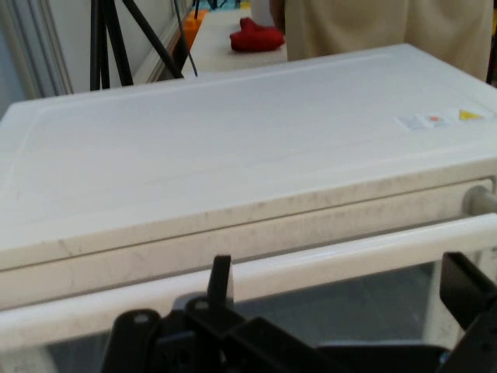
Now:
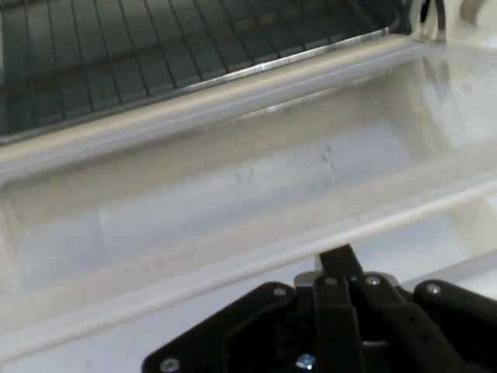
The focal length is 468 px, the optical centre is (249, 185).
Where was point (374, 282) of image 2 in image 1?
on the gripper
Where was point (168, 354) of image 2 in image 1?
on the gripper
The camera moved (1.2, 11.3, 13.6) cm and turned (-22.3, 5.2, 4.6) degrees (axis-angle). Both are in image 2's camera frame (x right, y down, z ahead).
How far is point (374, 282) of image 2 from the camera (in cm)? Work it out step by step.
Match in image 1: it moves with the camera, so can't triangulate
Depth by eye ~ 13.6 cm
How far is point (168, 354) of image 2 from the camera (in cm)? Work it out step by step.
Match in image 1: it moves with the camera, so can't triangulate
Depth by eye ~ 10.5 cm
